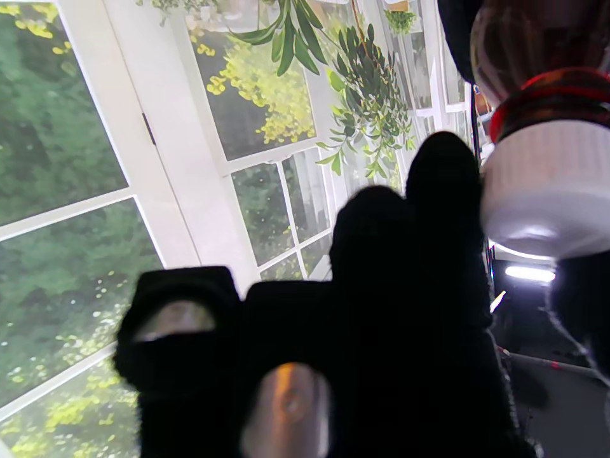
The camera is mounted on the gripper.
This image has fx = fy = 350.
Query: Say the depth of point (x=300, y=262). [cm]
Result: 68.1
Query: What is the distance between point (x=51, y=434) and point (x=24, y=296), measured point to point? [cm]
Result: 16.5
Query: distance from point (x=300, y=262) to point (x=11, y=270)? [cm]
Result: 41.6
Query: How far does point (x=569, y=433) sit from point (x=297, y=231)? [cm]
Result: 245.4
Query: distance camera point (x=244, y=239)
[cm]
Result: 57.1
